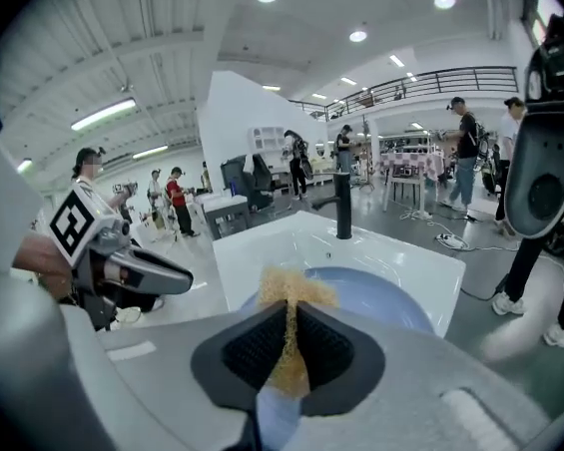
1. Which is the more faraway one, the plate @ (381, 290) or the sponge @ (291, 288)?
The plate, by depth.
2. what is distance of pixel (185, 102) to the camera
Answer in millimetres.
Close to 2298 mm.
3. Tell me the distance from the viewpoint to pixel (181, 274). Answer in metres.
Looks like 0.167 m.
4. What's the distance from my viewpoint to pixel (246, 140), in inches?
Around 124.8 in.
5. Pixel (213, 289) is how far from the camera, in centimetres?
It's roughly 145.8 cm from the lens.
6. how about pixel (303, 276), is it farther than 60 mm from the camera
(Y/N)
Y
